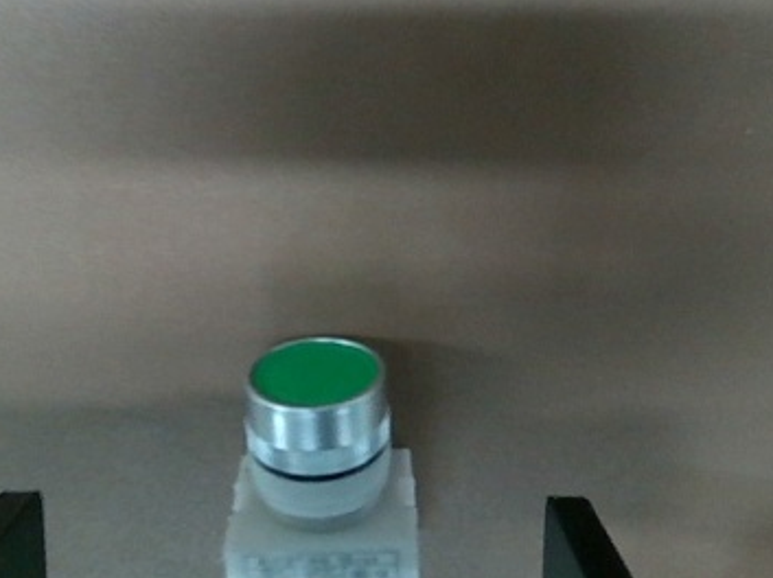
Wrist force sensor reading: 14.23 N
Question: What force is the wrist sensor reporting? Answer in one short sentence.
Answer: The wrist sensor is reporting 14.23 N.

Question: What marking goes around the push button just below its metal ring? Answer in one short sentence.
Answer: A thin dark line goes around it.

Question: How far apart sideways are the gripper tips and the green button at pixel [316, 502], and in what direction?
Answer: 4 mm to the right

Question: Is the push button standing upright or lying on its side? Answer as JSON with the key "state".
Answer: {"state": "upright"}

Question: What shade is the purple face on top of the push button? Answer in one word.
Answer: Green

